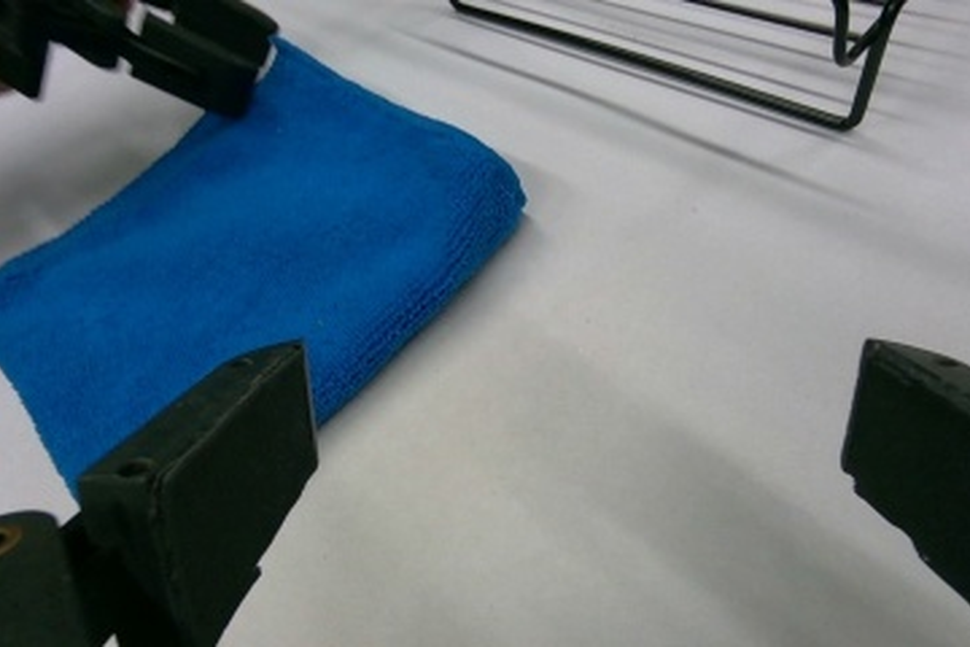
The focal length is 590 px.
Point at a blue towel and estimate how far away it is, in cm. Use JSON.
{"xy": [308, 225], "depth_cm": 20.8}
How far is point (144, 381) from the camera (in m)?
0.192
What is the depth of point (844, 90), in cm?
20.0
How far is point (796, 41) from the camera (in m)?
0.220
